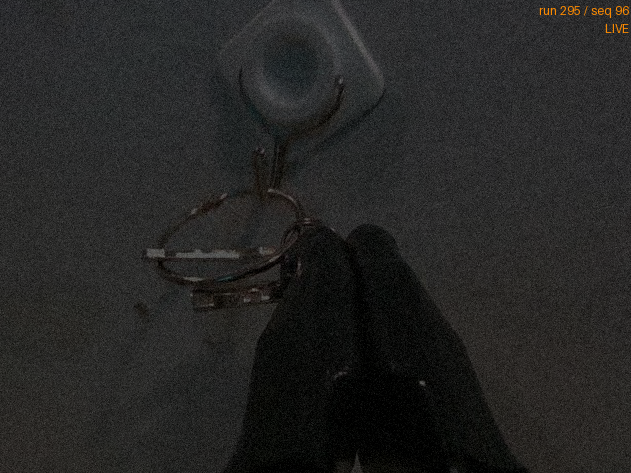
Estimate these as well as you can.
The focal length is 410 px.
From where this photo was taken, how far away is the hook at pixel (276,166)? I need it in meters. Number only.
0.128
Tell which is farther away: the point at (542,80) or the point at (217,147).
point at (217,147)
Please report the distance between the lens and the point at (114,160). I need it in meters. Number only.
0.153
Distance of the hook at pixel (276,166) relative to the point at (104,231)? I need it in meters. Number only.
0.083
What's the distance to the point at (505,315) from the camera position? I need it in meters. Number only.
0.116
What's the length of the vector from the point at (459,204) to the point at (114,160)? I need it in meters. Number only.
0.124
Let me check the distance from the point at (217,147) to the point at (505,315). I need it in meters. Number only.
0.102
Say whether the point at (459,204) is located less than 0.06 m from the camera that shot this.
No
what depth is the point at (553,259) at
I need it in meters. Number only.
0.109
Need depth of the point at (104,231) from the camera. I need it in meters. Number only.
0.163
